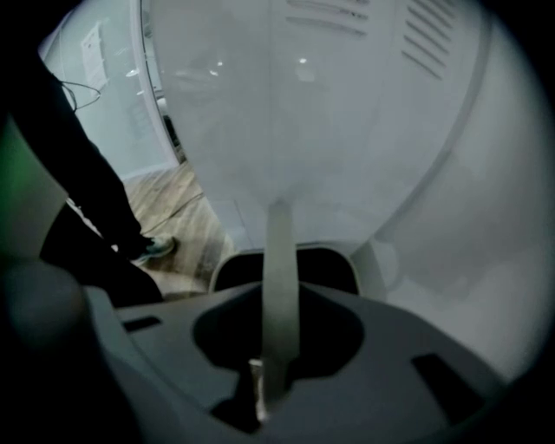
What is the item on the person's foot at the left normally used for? It is worn to protect and cushion the foot when walking.
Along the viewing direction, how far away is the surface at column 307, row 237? Around 0.199 metres
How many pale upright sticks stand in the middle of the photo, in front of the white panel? Just one
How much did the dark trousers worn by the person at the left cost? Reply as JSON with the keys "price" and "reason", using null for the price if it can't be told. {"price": null, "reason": "The photo doesn't show what the trousers cost."}
